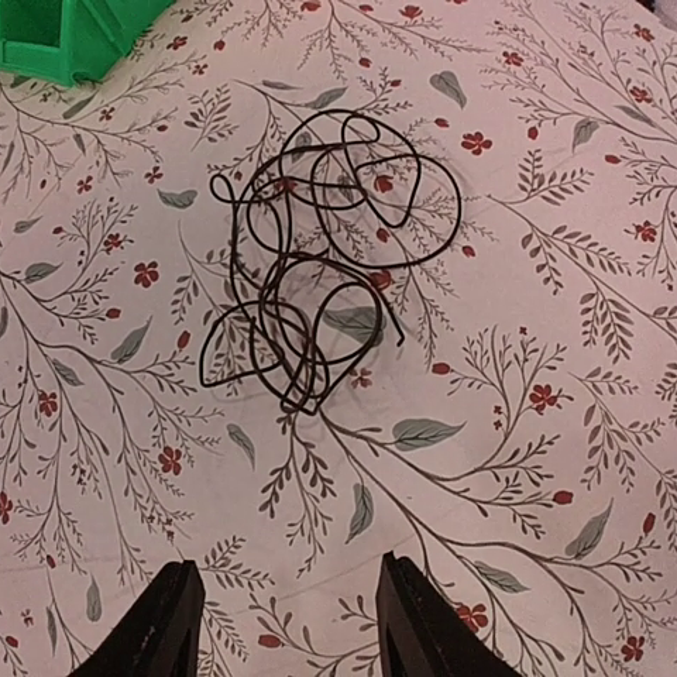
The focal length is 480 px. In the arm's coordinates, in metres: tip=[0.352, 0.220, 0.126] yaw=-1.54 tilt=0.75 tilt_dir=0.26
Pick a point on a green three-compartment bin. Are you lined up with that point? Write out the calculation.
Green three-compartment bin: at (85, 35)
Where the gripper would land if lowered vertically: (342, 522)
Offset right in the picture ≈ -0.156 m
Offset up in the picture ≈ 0.316 m
Picture right, in the arm's axes = (cos(yaw), sin(yaw)) = (cos(-1.54), sin(-1.54)) = (0.031, -1.000)
Picture up, in the arm's axes = (-sin(yaw), cos(yaw)) = (1.000, 0.031)
Move = offset right * picture right + offset up * picture up = -0.156 * (0.031, -1.000) + 0.316 * (1.000, 0.031) = (0.311, 0.166) m
New position = tip + move = (0.352, 0.220) + (0.311, 0.166) = (0.663, 0.386) m
Distance to move = sqrt(0.311^2 + 0.166^2) = 0.353 m
Lined up (within 0.02 m)? 0.353 >= 0.02, so no
